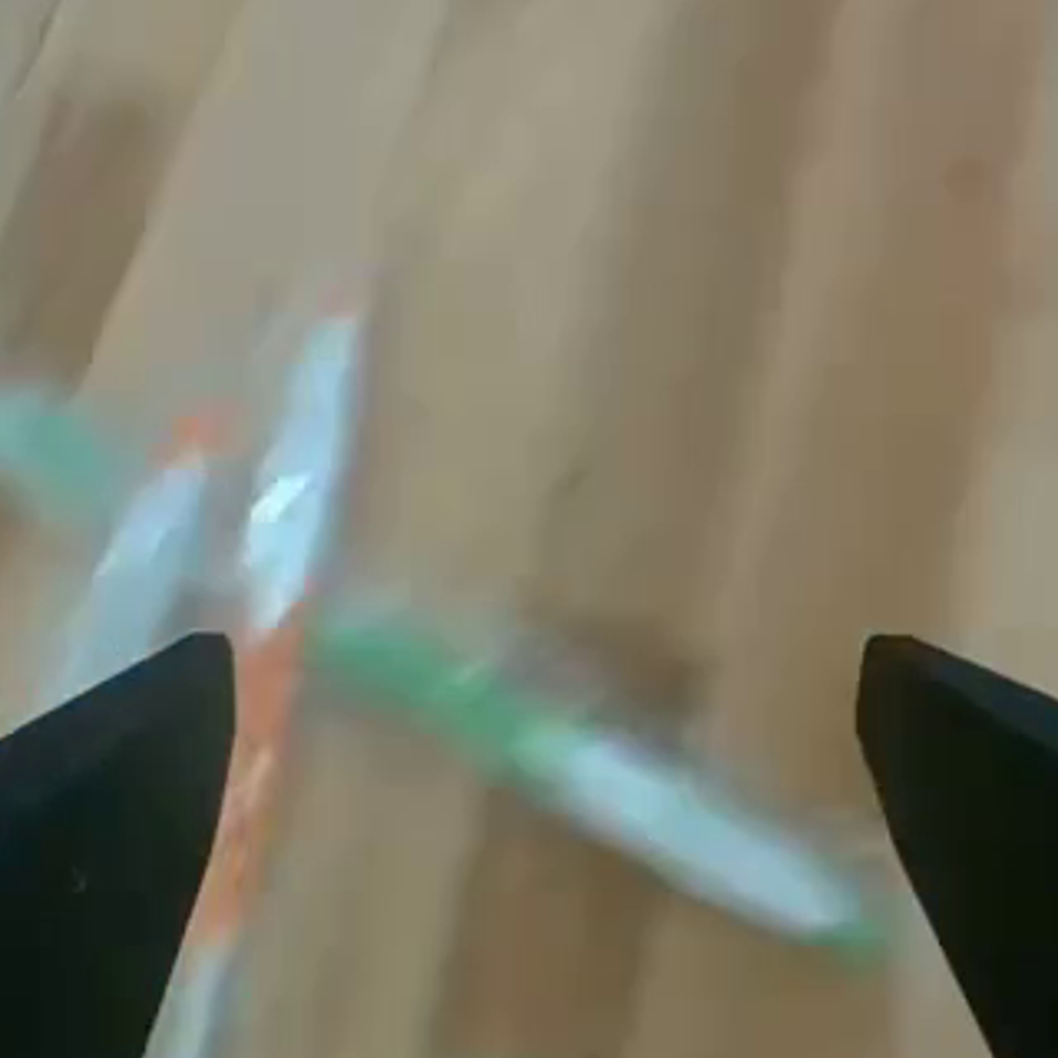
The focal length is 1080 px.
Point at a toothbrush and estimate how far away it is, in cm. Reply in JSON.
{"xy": [629, 795], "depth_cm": 19.2}
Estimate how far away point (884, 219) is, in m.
0.228
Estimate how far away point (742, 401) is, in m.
0.215
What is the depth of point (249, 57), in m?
0.235
